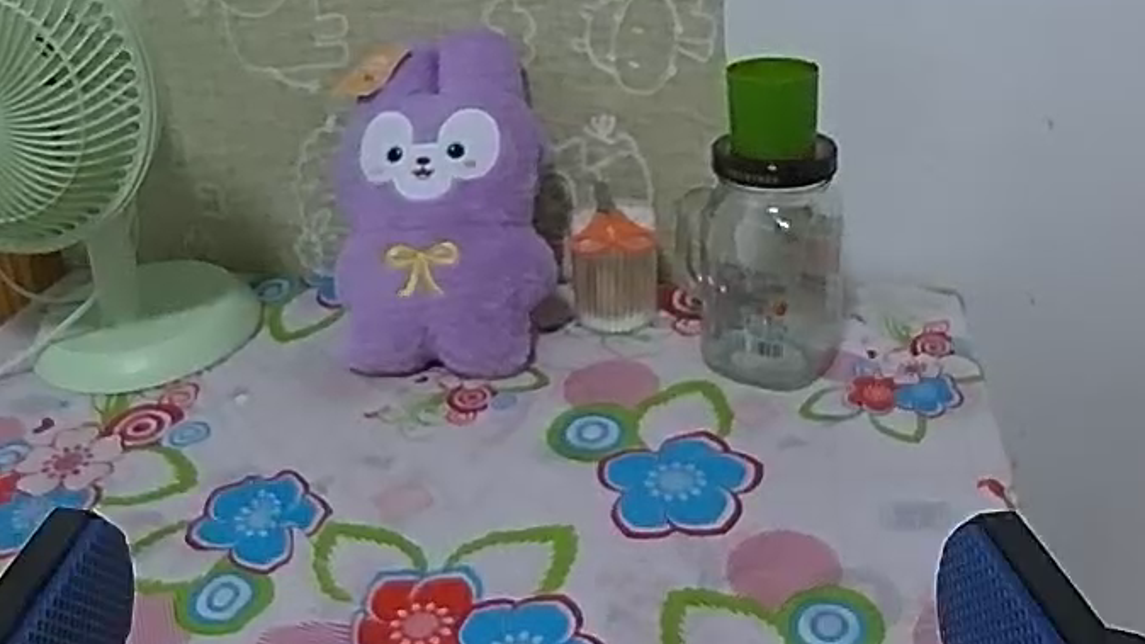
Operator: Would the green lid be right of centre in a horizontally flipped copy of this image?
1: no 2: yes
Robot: 1
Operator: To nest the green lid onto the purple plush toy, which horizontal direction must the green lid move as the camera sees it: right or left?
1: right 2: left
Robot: 2
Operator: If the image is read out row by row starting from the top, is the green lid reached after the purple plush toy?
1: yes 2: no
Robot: 2
